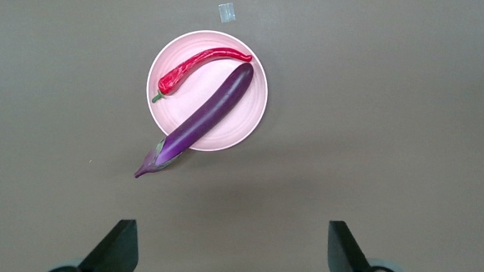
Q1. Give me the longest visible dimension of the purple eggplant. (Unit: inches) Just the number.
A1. 9.1

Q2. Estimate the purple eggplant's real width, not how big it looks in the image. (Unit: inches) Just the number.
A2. 1.5

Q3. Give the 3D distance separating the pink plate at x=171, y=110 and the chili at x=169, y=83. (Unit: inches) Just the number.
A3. 2.0

